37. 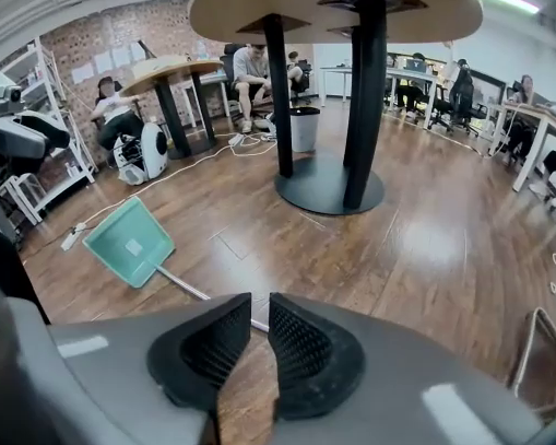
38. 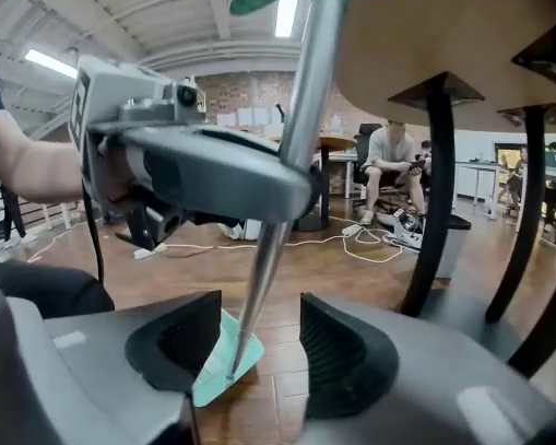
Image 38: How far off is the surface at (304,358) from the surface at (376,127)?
2.529 metres

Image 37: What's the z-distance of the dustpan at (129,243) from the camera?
0.420 metres

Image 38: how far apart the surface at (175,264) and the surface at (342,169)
2.955 metres

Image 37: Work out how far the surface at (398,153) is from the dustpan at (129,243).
1.630 metres

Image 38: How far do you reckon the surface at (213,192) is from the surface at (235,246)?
1.046 metres

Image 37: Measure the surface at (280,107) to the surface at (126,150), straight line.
1.090 metres

